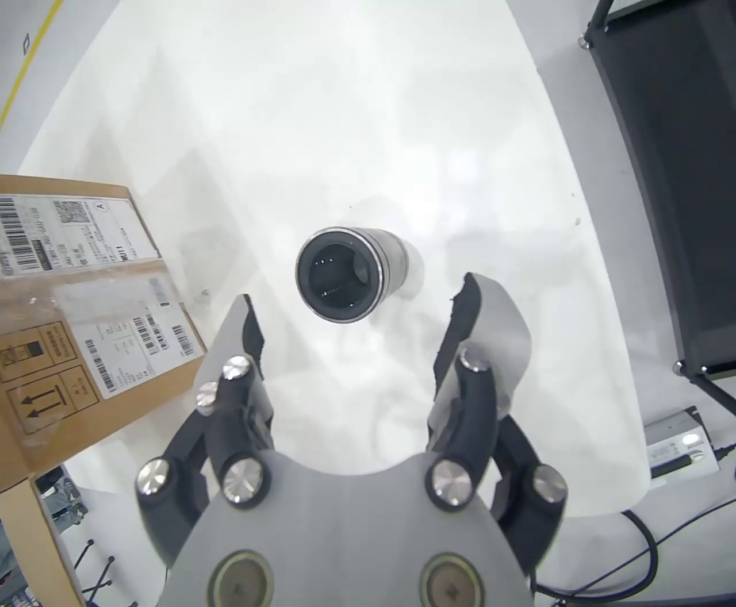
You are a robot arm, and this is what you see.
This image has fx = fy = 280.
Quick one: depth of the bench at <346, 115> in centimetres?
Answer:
19.2
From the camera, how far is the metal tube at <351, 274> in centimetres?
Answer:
18.8
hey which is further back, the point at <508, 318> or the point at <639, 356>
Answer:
point at <639, 356>
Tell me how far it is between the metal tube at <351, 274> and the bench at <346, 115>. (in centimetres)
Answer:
11.5
